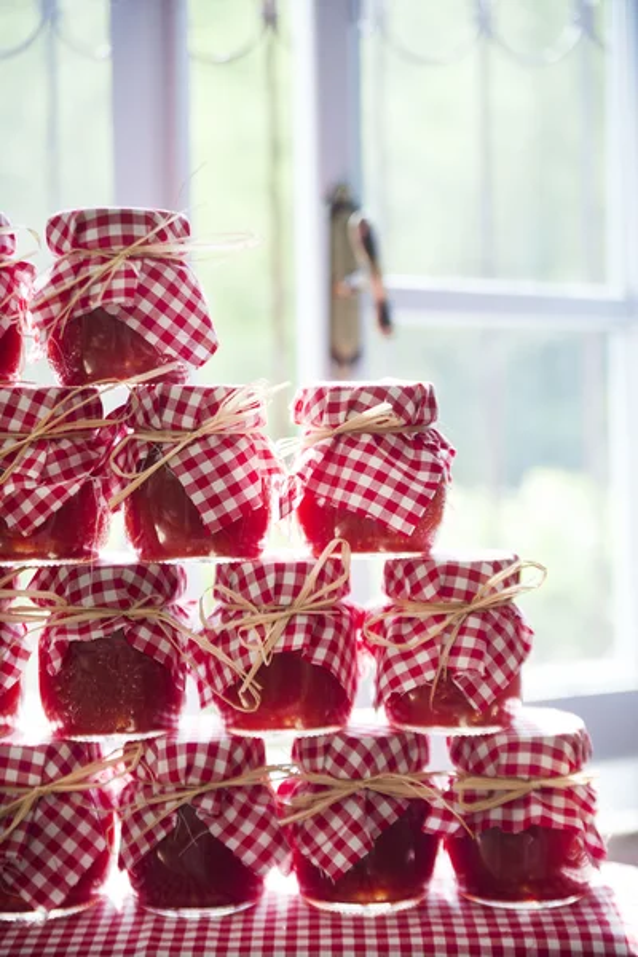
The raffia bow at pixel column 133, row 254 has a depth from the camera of 0.94 metres.
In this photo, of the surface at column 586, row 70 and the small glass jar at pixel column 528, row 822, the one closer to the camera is the small glass jar at pixel column 528, row 822.
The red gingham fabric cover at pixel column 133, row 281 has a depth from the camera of 0.93 metres.
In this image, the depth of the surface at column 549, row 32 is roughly 1.30 metres.
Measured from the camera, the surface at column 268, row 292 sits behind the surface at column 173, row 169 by 0.19 metres.
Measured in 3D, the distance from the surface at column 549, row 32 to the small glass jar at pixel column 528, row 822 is 0.60 metres.
